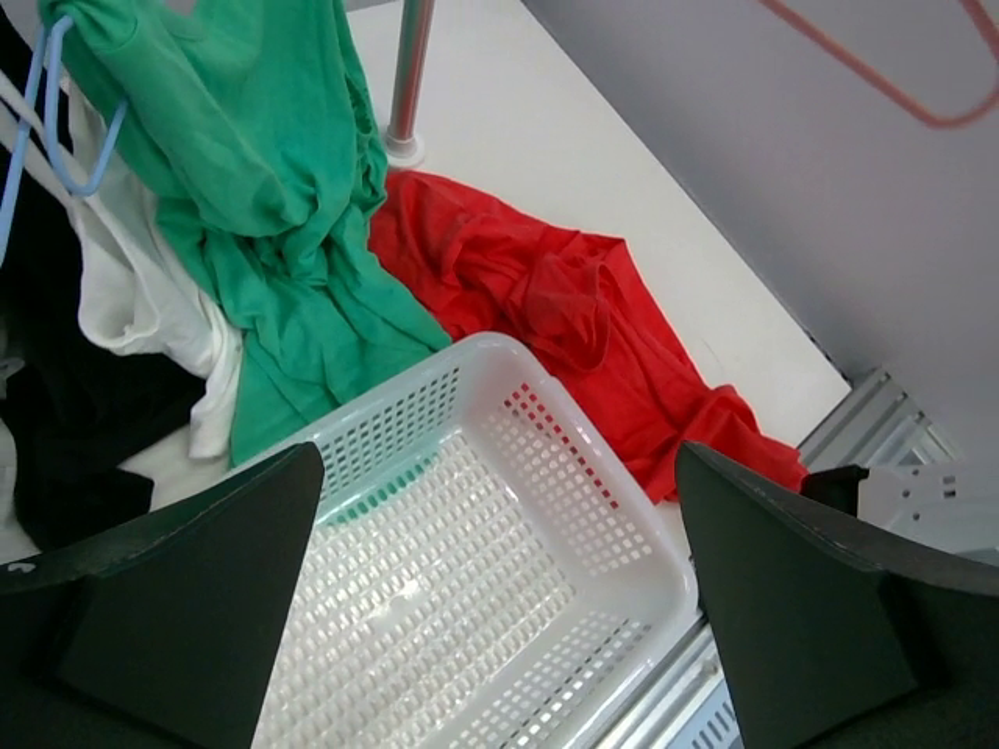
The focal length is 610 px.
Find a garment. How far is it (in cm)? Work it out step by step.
Pixel: (490, 269)
Edge pixels: (398, 173), (768, 477)
Apparent size = √((768 − 398)² + (477 − 173)²) = 479 px
True size ≈ 45.3 cm
Depth = focal length × true size ÷ apparent size = 610 × 45.3 ÷ 479 = 57.7 cm
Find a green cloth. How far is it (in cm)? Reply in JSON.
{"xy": [261, 85], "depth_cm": 42.1}
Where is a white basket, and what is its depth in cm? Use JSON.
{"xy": [494, 584], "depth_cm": 50.4}
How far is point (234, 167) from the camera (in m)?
0.32
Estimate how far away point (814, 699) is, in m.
0.09
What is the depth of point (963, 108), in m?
0.56
